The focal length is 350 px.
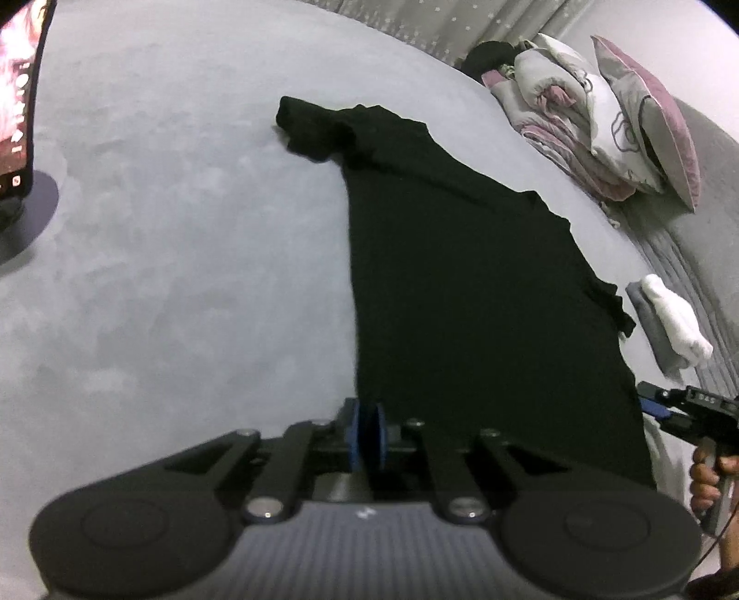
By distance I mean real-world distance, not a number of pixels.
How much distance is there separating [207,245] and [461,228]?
0.22 metres

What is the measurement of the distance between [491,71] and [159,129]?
6.162 feet

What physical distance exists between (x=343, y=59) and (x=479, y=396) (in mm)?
613

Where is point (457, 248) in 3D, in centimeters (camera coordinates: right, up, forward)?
(7.5, 6.3, 27.3)

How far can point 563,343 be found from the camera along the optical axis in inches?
11.01

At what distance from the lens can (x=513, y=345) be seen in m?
0.24

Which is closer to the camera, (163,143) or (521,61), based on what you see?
(163,143)

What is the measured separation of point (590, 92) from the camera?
695 mm

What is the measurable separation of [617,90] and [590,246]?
28.48 inches

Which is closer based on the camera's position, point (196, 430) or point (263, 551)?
point (263, 551)

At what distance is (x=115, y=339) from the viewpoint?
0.402 ft

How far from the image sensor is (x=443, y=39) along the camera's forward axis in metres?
1.64

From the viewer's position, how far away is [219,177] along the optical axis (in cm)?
20.0

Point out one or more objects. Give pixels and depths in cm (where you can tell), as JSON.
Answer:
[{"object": "black T-shirt", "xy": [462, 277], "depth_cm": 25.3}, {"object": "lit screen", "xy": [14, 93]}, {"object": "grey bed", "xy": [162, 231], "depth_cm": 16.0}]

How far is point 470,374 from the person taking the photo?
206 millimetres

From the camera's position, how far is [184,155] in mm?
196

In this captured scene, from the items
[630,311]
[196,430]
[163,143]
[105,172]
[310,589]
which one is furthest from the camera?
[630,311]

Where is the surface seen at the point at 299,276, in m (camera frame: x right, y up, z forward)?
(-0.037, 0.027, 0.188)
